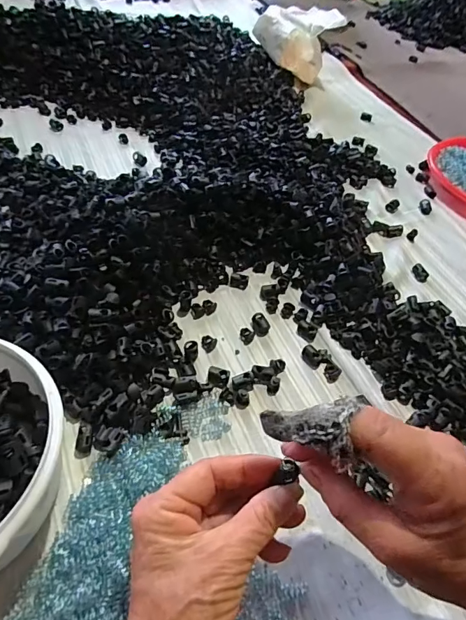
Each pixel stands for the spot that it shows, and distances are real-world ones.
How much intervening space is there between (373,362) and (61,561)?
11.75 inches

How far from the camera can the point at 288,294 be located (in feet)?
1.493

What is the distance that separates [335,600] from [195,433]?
0.499ft

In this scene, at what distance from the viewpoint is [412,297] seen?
0.458 m

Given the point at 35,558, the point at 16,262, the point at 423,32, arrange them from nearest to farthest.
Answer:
the point at 35,558 → the point at 16,262 → the point at 423,32

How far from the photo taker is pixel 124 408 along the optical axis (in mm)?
334

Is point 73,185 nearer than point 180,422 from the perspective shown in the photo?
No

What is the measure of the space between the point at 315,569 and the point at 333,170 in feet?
1.616

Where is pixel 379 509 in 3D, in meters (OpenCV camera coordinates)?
(0.072, 0.098, 0.209)

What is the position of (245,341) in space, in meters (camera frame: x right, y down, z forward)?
(0.012, 0.031, 0.415)

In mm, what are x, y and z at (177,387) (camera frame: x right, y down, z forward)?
(-48, 67, 366)

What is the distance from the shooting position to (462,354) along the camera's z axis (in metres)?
0.412

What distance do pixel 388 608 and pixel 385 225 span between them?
0.412m

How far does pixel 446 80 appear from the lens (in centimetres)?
90.2

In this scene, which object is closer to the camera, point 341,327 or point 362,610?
point 362,610

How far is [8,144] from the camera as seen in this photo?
0.572 m

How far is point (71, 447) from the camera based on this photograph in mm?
327

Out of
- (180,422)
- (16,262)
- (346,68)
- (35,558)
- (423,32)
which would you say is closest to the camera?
(35,558)

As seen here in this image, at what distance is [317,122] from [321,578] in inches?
26.18

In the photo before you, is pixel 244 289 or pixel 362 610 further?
pixel 244 289

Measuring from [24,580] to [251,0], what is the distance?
1.288 metres

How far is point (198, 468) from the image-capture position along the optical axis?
23.9 cm

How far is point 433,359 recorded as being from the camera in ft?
1.341
